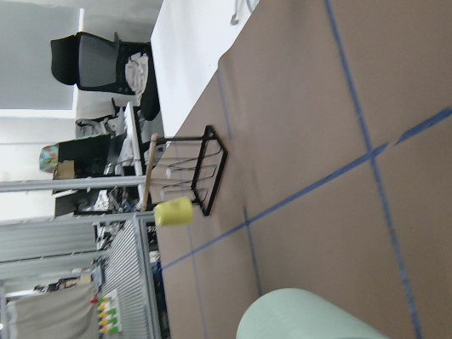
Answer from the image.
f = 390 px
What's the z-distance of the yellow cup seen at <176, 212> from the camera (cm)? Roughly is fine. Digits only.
103
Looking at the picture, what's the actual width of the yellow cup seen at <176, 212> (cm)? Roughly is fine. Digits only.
6
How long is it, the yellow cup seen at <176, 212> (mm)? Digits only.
103
